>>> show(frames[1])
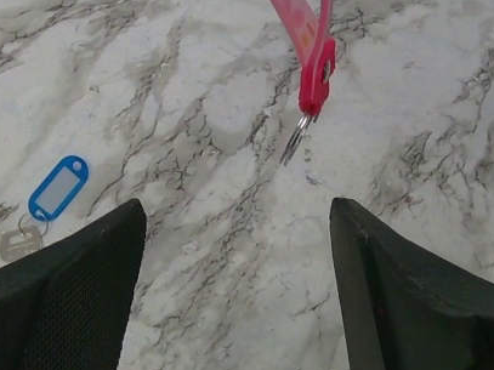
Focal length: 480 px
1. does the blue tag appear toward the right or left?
left
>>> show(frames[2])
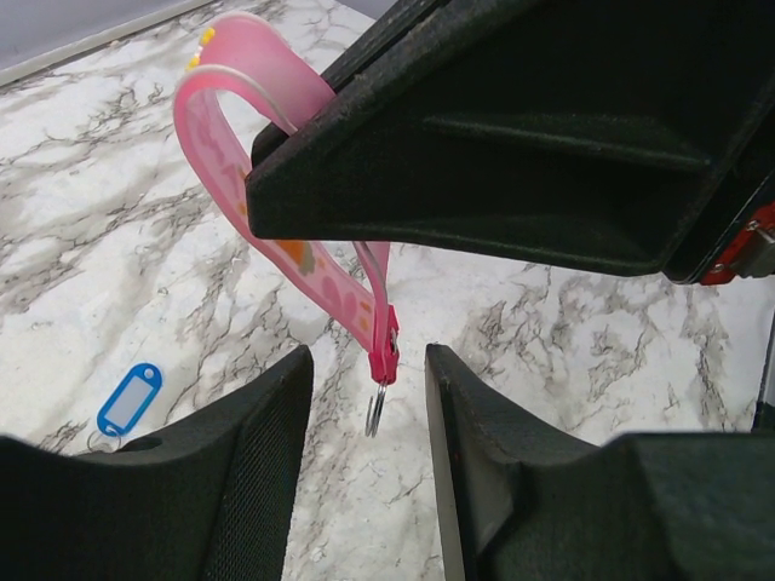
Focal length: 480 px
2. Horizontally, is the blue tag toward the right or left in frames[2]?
left
